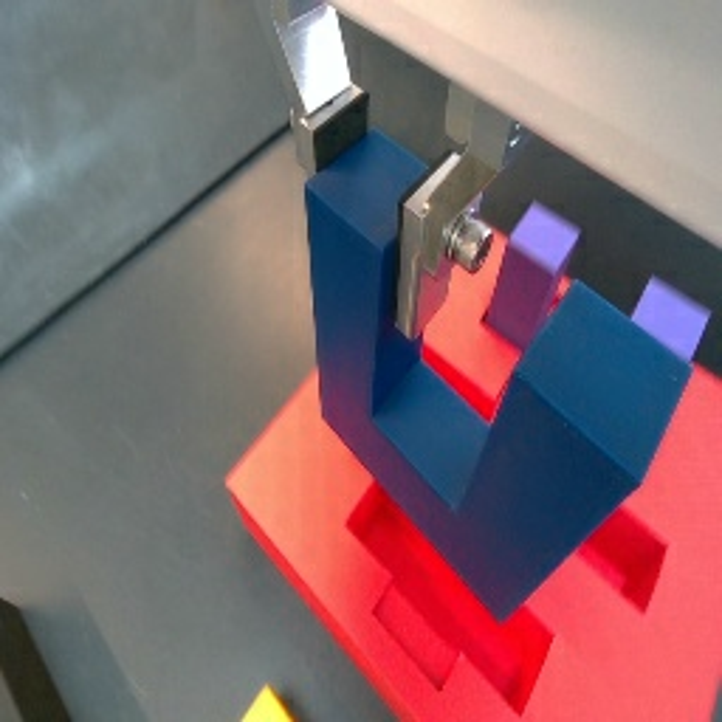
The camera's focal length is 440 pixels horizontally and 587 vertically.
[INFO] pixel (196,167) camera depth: 42.3 centimetres
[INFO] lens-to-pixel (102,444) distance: 31.4 centimetres
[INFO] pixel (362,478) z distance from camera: 24.4 centimetres
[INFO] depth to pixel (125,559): 27.8 centimetres
